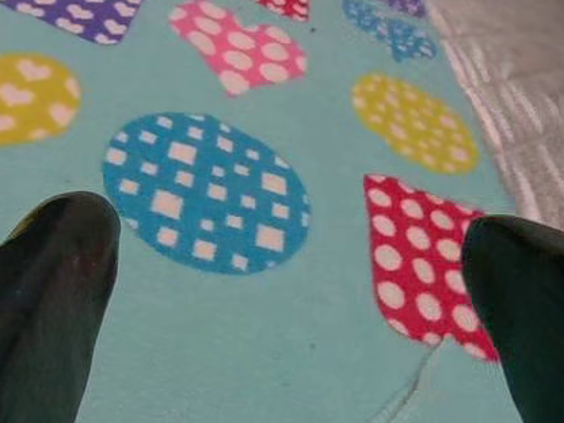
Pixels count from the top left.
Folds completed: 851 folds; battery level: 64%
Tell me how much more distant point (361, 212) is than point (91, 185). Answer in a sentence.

The extra depth of point (361, 212) over point (91, 185) is 3.4 inches.

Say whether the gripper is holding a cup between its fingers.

No, there is no cup between the gripper's fingers.

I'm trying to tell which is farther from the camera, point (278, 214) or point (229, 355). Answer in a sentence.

Of the pair point (278, 214) and point (229, 355), the one farther out is point (278, 214).

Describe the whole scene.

Two dark gripper fingers reach in from the left and right edges over a light teal fabric. The fabric is printed with colorful hearts and ovals filled with dots, squares and small hearts. A pale greyish textured surface is visible in the upper right corner.

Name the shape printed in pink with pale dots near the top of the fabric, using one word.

Heart

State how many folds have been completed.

851 folds

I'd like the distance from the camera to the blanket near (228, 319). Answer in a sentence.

In this image, the depth of the blanket near (228, 319) is roughly 10.9 inches.

